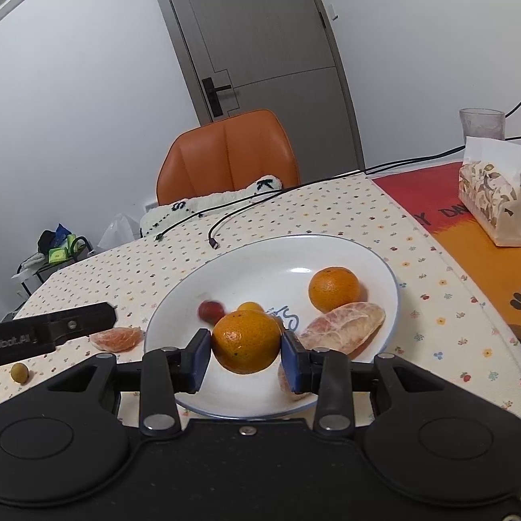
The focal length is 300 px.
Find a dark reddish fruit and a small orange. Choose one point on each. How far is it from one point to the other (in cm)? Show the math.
Dark reddish fruit: pixel (211, 311), depth ≈ 27.1 cm
Small orange: pixel (334, 286), depth ≈ 22.3 cm
Difference in the image plane ≈ 10.3 cm
Depth difference = 27.1 - 22.3 = 4.8 cm
Total distance = √(difference in the image plane² + depth difference²) = √(10.3² + 4.8²) = 11.4 cm
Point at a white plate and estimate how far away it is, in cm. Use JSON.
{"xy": [271, 272], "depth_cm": 30.7}
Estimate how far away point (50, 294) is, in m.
0.50
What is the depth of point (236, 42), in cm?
132.7
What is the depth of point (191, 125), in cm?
157.1
